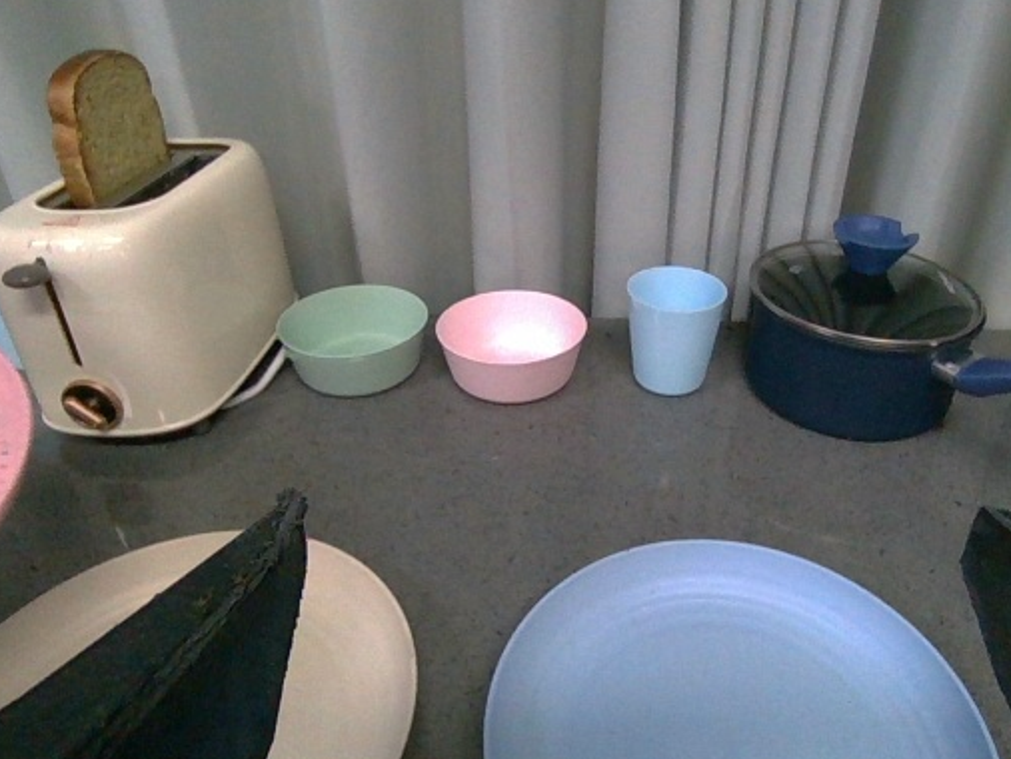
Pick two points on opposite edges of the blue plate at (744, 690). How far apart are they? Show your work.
Real size: about 22.0 cm
Opposite edges: (492, 680), (960, 680)
Apparent size = 960 - 492 = 468 px
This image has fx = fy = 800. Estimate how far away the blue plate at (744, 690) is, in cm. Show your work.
Depth = focal length * real size / apparent size = 800 * 22.0 / 468 = 37.6 cm
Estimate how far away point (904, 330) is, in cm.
54.4
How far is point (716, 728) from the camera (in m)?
0.375
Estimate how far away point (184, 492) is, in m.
0.522
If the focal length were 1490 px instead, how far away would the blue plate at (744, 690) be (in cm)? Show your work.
Depth = focal length * real size / apparent size = 1490 * 22.0 / 468 = 70.0 cm
